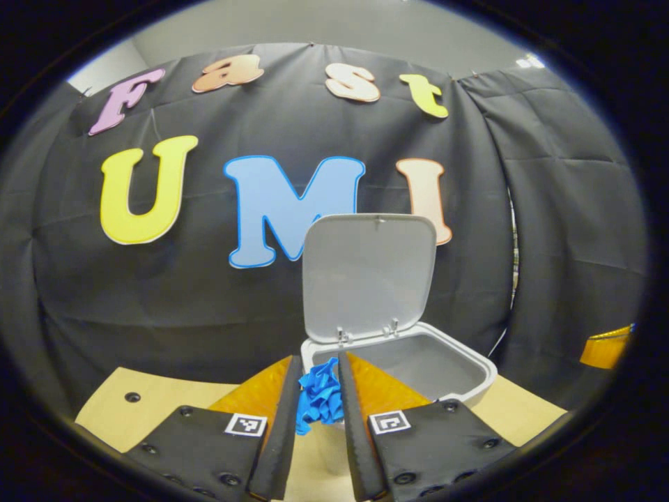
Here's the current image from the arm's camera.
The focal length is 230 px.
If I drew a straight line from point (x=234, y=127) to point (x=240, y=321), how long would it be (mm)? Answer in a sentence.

Point (x=234, y=127) and point (x=240, y=321) are 611 mm apart.

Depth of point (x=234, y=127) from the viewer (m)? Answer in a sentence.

Point (x=234, y=127) appears at a camera distance of 0.499 m.

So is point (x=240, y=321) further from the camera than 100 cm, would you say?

no

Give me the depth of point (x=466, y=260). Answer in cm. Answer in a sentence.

Relative to the camera, point (x=466, y=260) sits at a depth of 66.8 cm.

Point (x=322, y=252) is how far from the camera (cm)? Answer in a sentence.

The camera is separated from point (x=322, y=252) by 28.7 cm.

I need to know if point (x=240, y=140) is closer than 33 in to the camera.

yes

